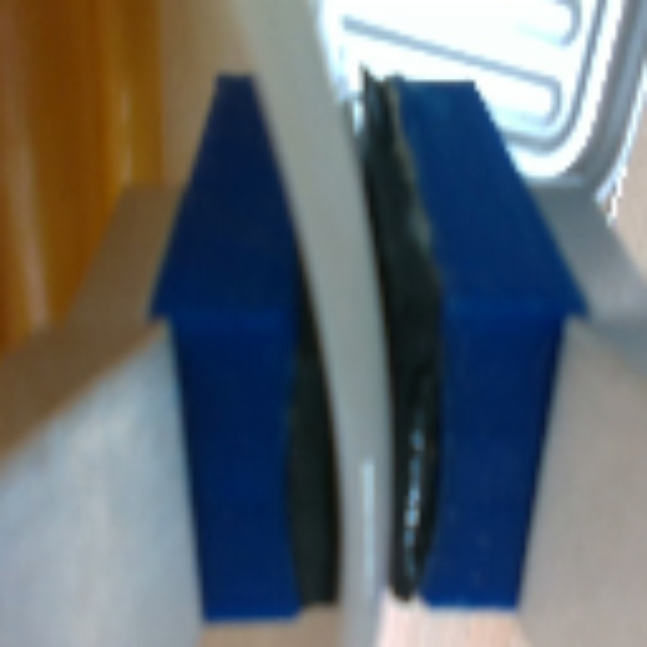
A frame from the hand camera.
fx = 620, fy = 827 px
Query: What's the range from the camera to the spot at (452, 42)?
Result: 0.312 meters
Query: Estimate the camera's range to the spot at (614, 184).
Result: 0.345 meters
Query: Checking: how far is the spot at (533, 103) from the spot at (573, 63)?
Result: 0.024 meters
